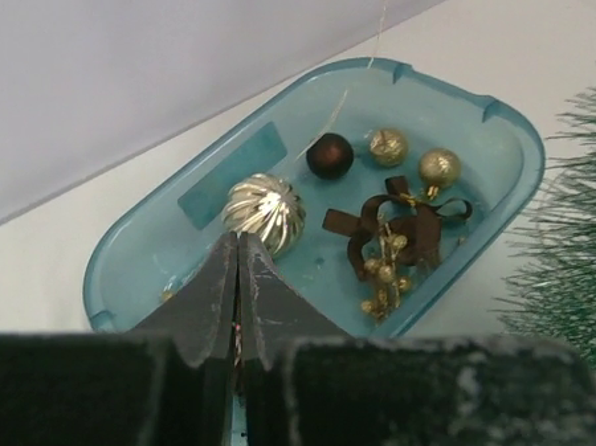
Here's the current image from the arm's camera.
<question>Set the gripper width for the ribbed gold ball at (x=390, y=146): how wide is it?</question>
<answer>around 0.036m</answer>
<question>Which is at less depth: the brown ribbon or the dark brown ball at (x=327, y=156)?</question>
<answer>the brown ribbon</answer>
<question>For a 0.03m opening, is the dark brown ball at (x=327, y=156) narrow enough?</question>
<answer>no</answer>
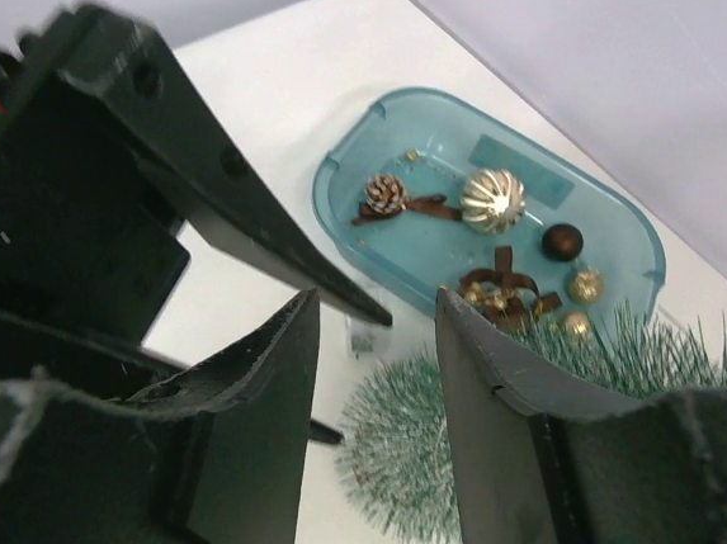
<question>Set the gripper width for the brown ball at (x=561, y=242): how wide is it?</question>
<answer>around 0.045m</answer>
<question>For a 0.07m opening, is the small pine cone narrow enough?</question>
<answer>yes</answer>
